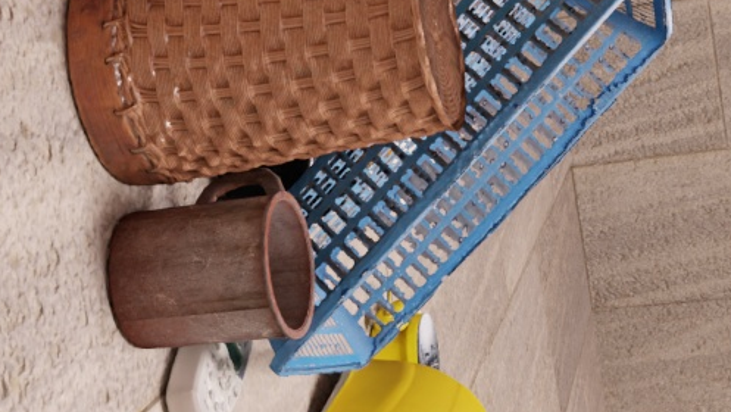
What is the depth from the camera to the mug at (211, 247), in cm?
84.0
